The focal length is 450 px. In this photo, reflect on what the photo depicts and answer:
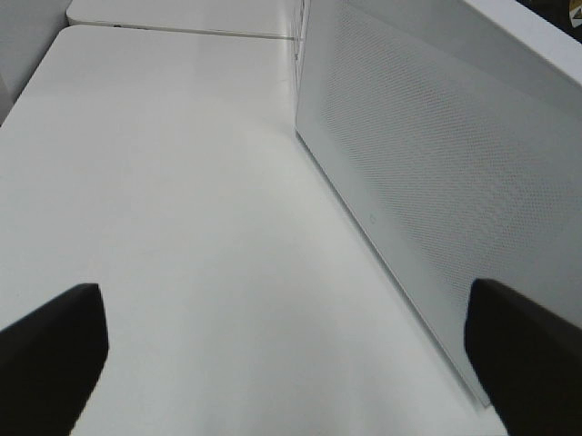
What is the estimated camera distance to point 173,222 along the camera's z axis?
41.6 cm

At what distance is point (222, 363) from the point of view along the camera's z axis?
0.33 metres

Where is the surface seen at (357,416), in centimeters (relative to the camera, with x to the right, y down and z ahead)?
(4.7, 15.1, 31.3)

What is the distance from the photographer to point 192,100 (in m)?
0.54

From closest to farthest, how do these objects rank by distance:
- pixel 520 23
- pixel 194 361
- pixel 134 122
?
pixel 520 23 → pixel 194 361 → pixel 134 122

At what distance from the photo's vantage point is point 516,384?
0.10m

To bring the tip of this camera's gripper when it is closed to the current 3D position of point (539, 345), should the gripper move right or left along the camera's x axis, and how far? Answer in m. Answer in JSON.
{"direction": "right", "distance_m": 0.051}

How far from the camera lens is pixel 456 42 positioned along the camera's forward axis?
0.26 m

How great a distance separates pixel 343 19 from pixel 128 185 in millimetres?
254

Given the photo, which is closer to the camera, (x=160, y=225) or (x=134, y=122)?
(x=160, y=225)

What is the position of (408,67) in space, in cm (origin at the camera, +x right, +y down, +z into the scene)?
(8.0, -8.8, 30.2)

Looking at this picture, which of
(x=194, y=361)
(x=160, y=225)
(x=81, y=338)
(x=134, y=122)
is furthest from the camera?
(x=134, y=122)

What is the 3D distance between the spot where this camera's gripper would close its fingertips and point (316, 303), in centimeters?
25.6

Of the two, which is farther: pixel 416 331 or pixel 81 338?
pixel 416 331

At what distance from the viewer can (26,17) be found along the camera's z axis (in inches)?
22.18

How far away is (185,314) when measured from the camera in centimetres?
35.5

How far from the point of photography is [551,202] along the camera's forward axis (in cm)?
22.6

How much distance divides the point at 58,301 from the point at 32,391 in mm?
21

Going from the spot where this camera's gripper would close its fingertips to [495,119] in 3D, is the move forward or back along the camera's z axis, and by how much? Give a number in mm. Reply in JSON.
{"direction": "forward", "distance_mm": 125}

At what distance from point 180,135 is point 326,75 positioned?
0.18m

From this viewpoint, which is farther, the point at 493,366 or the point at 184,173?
the point at 184,173

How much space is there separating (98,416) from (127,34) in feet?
1.68

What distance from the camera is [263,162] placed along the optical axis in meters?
0.48

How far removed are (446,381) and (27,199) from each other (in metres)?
0.39

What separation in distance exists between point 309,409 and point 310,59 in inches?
12.02

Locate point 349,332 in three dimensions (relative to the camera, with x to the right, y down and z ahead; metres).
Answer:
(0.047, 0.106, 0.354)

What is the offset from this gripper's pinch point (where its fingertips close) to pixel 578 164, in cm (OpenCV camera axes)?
(13.2, -4.7, 8.7)
